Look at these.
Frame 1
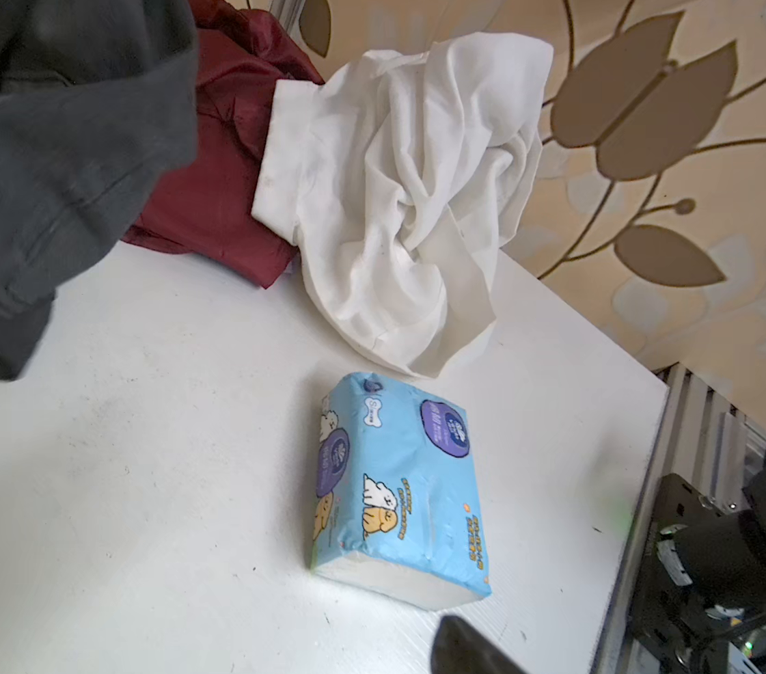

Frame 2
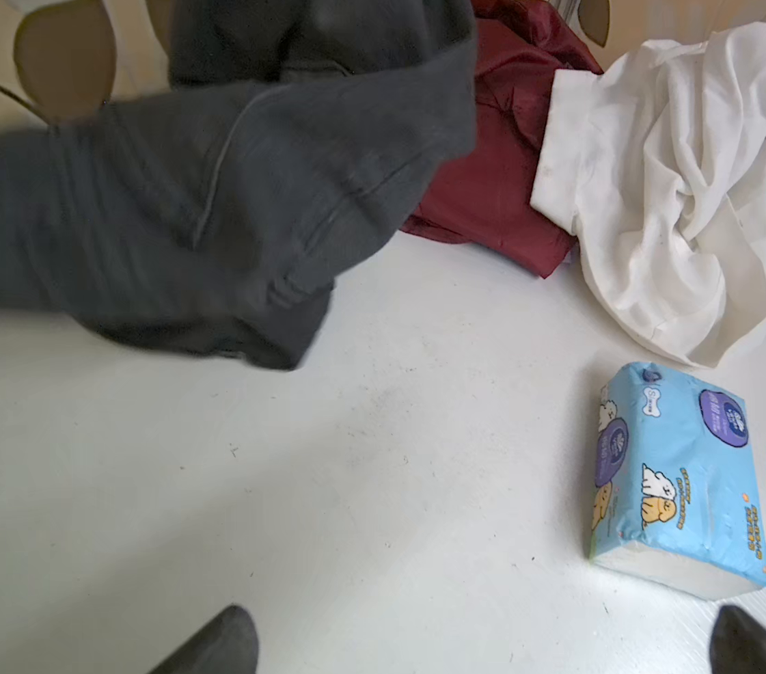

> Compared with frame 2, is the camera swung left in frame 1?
No.
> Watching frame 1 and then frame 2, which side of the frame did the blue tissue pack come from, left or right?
Left.
